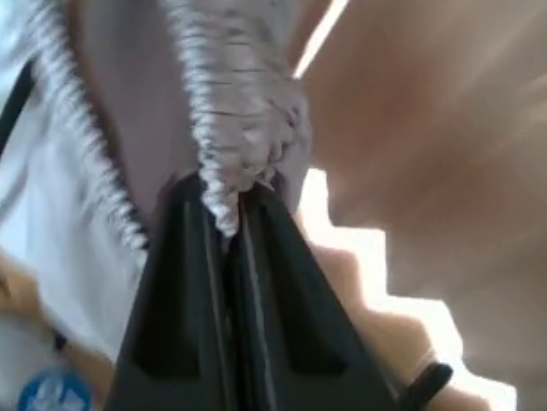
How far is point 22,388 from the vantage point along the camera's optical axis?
79.6 cm

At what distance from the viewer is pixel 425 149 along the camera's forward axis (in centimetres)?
94.9

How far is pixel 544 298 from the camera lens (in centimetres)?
102.0

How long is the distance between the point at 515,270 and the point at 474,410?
1.144 feet

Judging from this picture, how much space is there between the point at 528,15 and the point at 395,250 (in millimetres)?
597

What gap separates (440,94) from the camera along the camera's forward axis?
855mm

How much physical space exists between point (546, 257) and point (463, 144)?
0.725 feet

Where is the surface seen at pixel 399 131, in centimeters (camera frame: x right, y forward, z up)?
(18.9, 96.2, 11.5)

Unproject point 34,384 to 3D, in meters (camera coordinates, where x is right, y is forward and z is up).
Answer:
(-0.347, 0.801, -0.261)

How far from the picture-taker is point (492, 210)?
95.0 centimetres

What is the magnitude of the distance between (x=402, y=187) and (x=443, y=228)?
100 mm

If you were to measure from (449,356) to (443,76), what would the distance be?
63.6cm

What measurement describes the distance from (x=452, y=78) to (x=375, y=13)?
133 mm

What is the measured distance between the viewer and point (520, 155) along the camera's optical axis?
83.8 centimetres

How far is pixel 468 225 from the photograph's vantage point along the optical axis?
1.012 meters

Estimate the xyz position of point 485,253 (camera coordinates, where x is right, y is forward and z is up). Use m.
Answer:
(0.343, 1.037, -0.081)

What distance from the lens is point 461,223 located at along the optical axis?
102.2 cm

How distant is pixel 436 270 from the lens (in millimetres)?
1161
